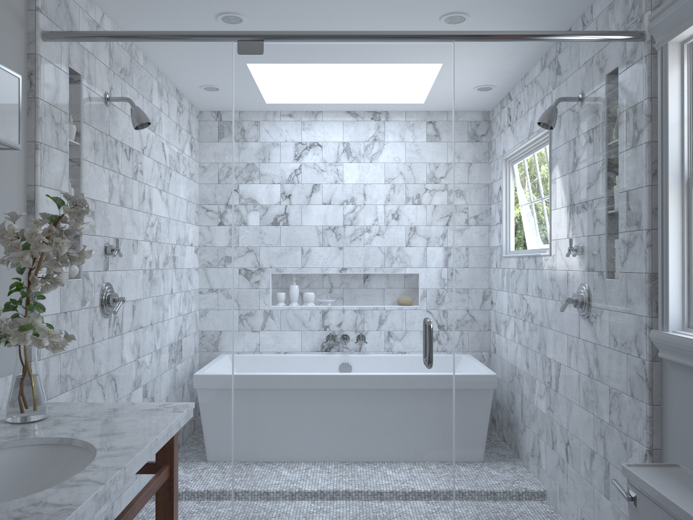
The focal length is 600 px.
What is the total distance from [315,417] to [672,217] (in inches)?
146

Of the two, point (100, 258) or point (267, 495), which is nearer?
point (267, 495)

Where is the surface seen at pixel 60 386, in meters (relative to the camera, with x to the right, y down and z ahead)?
(-2.17, 0.96, 4.56)

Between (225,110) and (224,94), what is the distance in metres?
0.32

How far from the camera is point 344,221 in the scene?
22.1ft

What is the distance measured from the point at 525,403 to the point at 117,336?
11.9 ft

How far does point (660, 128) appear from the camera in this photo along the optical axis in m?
2.16

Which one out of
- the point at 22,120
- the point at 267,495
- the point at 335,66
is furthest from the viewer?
the point at 335,66

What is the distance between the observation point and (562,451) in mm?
4844

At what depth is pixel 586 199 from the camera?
18.2 ft

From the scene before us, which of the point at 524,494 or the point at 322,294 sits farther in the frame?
the point at 322,294

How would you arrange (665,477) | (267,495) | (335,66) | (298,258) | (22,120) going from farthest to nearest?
(335,66) > (298,258) > (267,495) > (22,120) > (665,477)

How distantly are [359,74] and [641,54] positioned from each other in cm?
312

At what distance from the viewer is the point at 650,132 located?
2.22 m

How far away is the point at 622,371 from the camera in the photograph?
465 cm

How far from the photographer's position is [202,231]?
6.79 metres

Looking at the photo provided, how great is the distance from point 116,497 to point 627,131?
5427 millimetres

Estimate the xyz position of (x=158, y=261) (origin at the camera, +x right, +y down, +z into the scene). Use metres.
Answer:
(-1.84, 0.02, 5.85)

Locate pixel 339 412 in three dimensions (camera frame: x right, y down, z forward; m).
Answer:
(-0.06, 1.31, 5.19)

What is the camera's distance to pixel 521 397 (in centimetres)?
551

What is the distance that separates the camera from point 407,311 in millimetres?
6315

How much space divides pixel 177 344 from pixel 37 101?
12.8 ft
